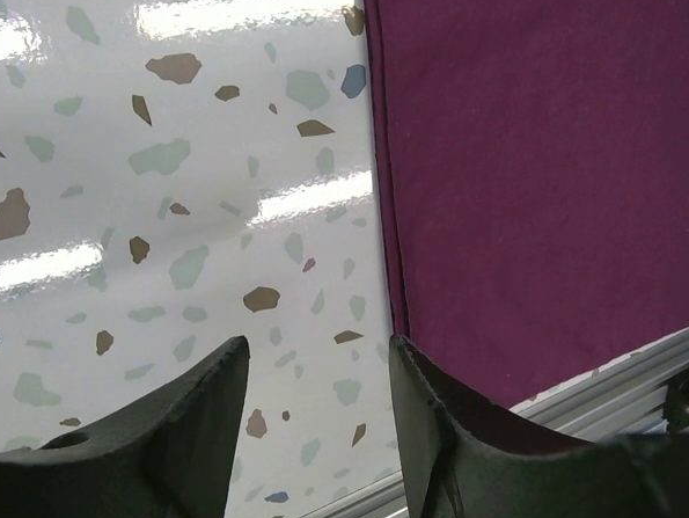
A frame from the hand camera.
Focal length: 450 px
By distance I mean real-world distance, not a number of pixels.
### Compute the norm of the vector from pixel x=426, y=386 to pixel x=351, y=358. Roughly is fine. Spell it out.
Eighteen centimetres

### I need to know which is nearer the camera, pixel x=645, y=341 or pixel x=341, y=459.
Pixel x=341, y=459

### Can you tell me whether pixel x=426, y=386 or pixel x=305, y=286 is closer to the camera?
Pixel x=426, y=386

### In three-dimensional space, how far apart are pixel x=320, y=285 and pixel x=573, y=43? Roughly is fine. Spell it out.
Twenty centimetres

